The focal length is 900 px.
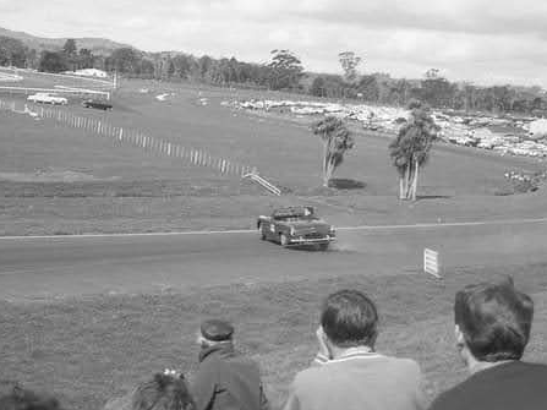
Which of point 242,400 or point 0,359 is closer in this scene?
point 242,400

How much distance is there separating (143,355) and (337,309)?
49.0 feet

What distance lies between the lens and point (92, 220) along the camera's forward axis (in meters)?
35.1

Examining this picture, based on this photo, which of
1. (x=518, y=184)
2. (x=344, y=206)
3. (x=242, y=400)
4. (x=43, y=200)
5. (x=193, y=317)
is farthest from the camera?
(x=518, y=184)

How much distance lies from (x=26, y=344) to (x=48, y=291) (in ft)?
13.0

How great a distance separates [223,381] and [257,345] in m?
13.9

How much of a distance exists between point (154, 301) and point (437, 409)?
61.5 feet

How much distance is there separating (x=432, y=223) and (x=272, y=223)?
1294 centimetres

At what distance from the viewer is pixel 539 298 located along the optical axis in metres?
24.7

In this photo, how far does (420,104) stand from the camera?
5541 centimetres

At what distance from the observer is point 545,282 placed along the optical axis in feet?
97.0

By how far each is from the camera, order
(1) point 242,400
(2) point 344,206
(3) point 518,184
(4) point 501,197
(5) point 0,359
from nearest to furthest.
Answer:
(1) point 242,400, (5) point 0,359, (2) point 344,206, (4) point 501,197, (3) point 518,184

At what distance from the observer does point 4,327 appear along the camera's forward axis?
62.3 feet

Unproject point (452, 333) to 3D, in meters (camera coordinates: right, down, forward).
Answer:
(3.50, 2.52, 17.69)

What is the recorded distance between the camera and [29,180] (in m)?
46.2

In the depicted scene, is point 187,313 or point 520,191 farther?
point 520,191

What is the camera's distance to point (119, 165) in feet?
190

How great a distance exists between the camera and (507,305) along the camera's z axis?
386 cm

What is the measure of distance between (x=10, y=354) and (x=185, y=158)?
49172 millimetres

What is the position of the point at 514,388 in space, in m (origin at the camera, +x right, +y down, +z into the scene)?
(0.97, 0.74, 3.65)

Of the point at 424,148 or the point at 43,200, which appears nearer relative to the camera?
the point at 43,200

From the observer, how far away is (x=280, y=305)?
23.2 meters

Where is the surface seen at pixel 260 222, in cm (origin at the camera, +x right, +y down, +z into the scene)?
(-50, 64, 3344)
